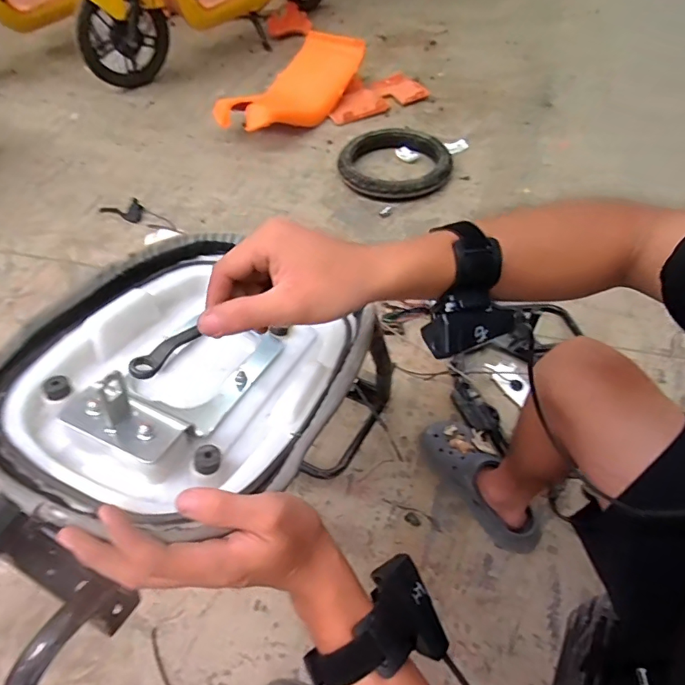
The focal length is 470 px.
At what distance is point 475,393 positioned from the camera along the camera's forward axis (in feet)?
3.19

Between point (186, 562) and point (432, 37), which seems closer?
point (186, 562)

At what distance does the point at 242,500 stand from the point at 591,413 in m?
0.40

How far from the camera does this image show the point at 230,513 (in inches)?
11.38

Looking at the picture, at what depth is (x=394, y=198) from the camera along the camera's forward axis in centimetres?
140.1

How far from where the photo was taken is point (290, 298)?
30.1 cm

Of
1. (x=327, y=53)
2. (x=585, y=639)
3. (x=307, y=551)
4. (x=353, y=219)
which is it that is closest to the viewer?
(x=307, y=551)

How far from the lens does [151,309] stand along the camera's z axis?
49.5 centimetres

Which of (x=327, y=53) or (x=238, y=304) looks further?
(x=327, y=53)

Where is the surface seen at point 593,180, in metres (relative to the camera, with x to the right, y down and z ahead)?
(0.821, -0.530, 1.532)

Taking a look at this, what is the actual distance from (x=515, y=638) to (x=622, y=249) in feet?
2.24

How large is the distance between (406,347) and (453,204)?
576 millimetres

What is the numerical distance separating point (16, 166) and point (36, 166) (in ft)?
0.22

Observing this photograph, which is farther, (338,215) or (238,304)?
(338,215)

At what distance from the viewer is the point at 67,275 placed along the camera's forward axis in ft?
4.26

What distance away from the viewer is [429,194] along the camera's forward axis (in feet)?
4.66

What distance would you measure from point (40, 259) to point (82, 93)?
87.3cm

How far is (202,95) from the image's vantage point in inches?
74.81

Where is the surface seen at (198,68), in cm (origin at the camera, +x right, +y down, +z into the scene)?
(-60.6, -115.1, 197.0)

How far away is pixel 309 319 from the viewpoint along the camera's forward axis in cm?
31.1

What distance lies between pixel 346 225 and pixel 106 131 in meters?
1.11

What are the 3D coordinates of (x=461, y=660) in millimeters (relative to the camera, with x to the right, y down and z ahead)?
(185, 496, 730)

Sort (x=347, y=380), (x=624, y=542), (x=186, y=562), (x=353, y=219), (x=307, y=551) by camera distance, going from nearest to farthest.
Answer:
(x=186, y=562) < (x=307, y=551) < (x=347, y=380) < (x=624, y=542) < (x=353, y=219)
